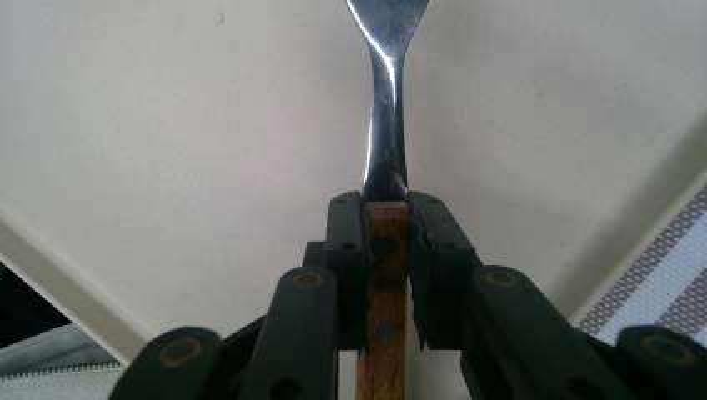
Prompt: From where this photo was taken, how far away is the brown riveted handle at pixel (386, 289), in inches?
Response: around 3.7 in

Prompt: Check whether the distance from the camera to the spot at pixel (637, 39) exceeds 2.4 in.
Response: yes

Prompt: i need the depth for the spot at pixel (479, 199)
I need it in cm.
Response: around 13.1 cm

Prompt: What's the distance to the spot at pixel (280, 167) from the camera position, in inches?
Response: around 5.7 in

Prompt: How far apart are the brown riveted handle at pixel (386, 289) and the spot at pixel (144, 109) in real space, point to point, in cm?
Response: around 13.2 cm

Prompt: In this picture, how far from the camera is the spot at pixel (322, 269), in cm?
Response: around 7.3 cm

